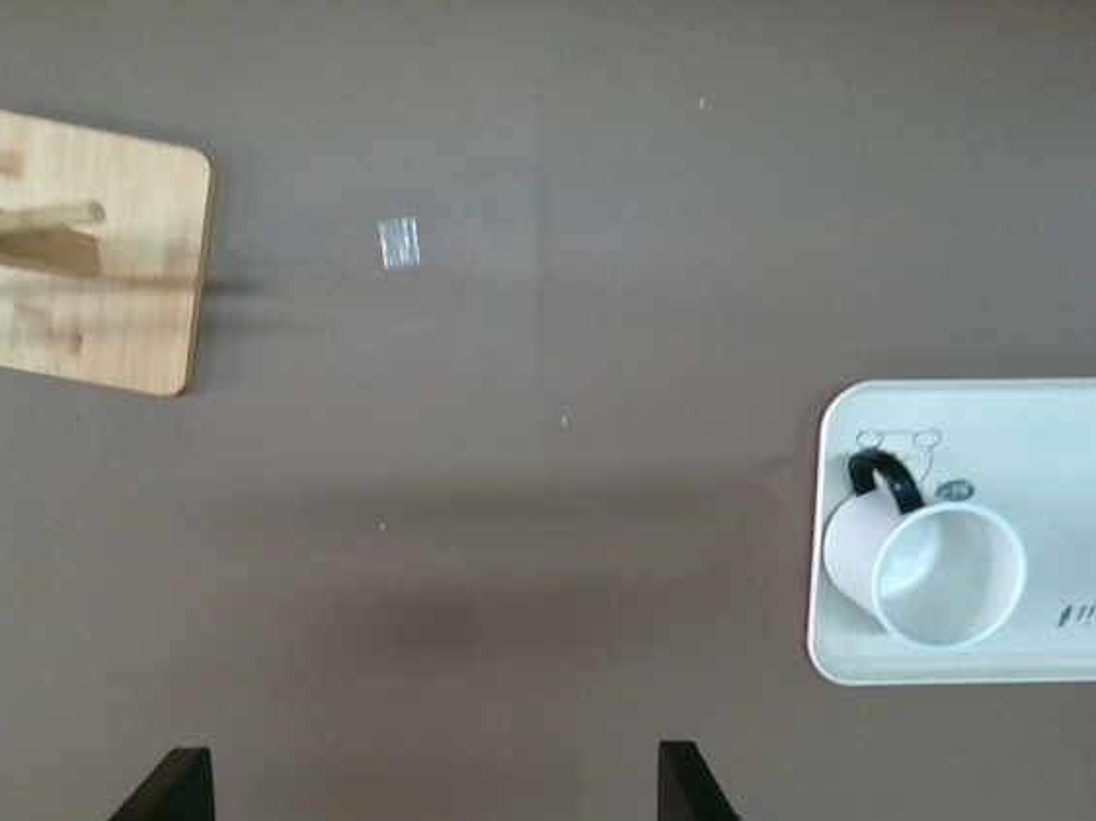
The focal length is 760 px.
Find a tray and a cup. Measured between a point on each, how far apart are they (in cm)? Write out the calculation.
Tray: at (1017, 447), depth ≈ 52.7 cm
Cup: at (935, 570), depth ≈ 53.5 cm
Difference across the image ≈ 10.2 cm
Depth difference = 53.5 - 52.7 = 0.8 cm
Distance = sqrt(difference across the image^2 + depth difference^2) = sqrt(10.2^2 + 0.8^2) = 10.2 cm
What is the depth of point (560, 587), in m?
0.541
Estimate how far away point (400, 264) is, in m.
0.501
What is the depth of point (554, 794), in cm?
56.8
